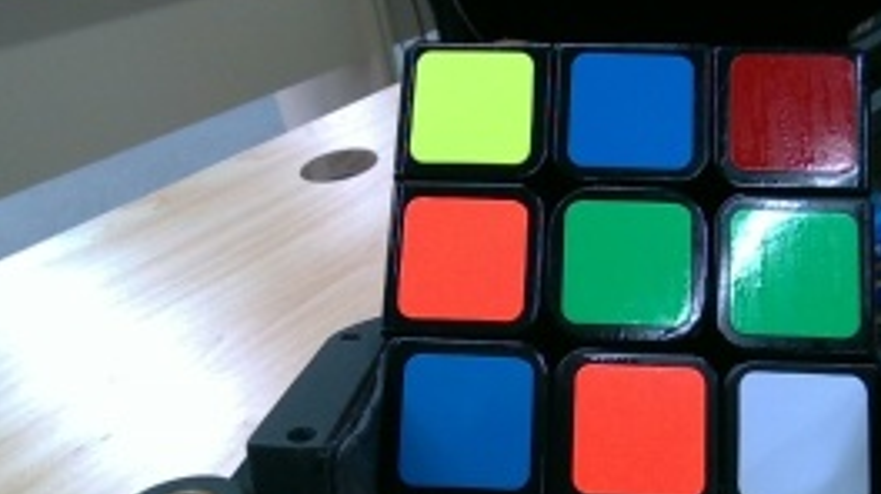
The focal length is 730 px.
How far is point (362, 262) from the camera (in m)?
0.358
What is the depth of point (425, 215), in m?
0.089
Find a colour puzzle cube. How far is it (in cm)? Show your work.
Pixel: (629, 368)
Edge pixels: (388, 273), (868, 290)
Size in pixels = √((868 - 388)² + (290 - 273)²) = 480 px
Real size ≈ 5.8 cm
Depth = focal length · real size / size in pixels = 730 · 5.8 / 480 = 8.8 cm
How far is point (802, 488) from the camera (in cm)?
8.4
